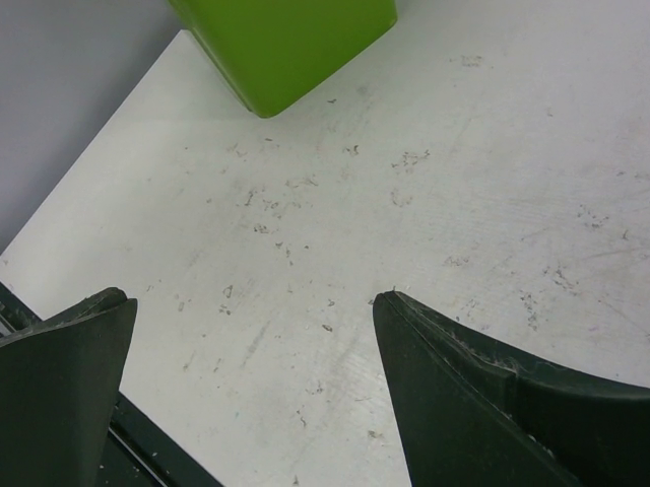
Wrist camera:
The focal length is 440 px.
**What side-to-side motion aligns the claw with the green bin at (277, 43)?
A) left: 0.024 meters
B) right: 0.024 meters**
B

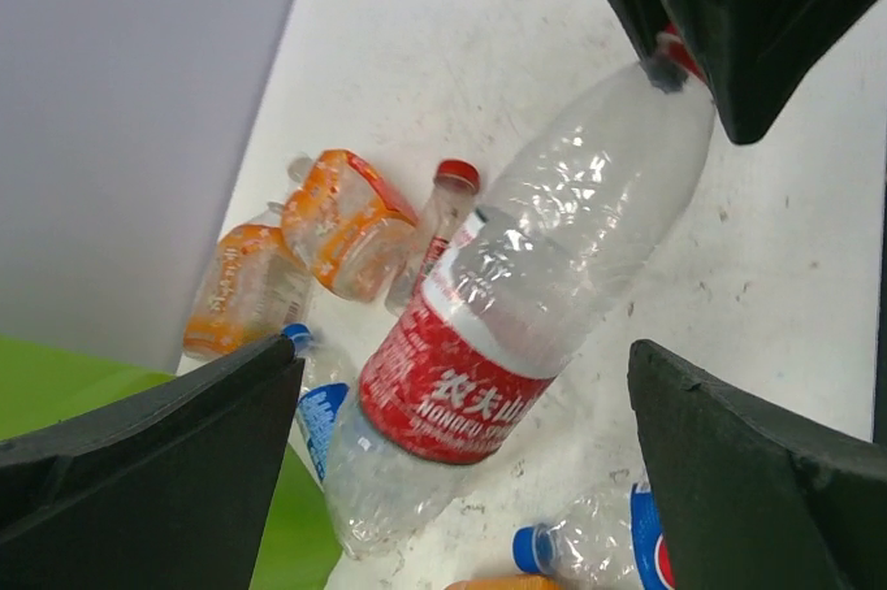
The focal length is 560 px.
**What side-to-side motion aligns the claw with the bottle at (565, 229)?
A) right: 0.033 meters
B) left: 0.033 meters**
A

